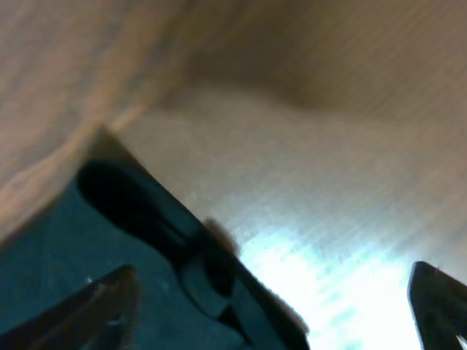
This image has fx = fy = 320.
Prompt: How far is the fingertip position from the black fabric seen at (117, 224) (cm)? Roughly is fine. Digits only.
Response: 12

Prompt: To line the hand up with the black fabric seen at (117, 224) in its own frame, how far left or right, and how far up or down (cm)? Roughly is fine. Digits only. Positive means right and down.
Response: -9, 3

